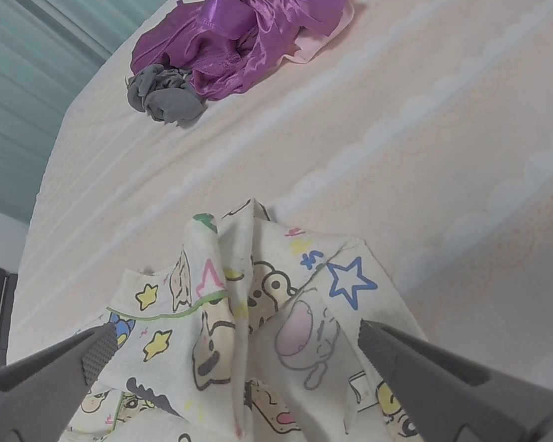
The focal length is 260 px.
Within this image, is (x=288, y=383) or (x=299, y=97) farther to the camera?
(x=299, y=97)

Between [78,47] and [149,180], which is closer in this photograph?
[149,180]

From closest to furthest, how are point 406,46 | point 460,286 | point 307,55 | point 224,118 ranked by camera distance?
point 460,286, point 406,46, point 307,55, point 224,118

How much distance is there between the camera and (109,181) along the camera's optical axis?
314 millimetres

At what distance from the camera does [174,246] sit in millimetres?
202

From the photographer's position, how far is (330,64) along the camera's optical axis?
0.648ft

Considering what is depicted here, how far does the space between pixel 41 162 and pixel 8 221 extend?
26.37 inches

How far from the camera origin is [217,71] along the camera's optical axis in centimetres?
24.1

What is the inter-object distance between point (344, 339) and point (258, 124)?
0.564ft

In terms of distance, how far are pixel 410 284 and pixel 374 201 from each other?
0.048 metres

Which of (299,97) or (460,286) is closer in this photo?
(460,286)

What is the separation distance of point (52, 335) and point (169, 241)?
0.826ft

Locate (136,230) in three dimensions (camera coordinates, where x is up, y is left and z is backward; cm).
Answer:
(-1.2, 14.0, -23.5)

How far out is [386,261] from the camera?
129mm

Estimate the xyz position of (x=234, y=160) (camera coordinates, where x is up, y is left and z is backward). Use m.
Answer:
(0.050, 0.034, -0.206)

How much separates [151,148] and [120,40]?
133.1 cm

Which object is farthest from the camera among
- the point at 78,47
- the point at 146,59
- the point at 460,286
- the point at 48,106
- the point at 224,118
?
the point at 48,106

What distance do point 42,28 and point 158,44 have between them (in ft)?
4.373

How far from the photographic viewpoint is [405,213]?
13.2cm

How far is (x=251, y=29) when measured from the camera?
0.695 ft

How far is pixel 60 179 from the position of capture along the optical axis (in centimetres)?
47.6

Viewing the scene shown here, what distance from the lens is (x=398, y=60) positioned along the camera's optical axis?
167 millimetres

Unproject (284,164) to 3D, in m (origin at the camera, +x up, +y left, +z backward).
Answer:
(0.040, -0.006, -0.181)
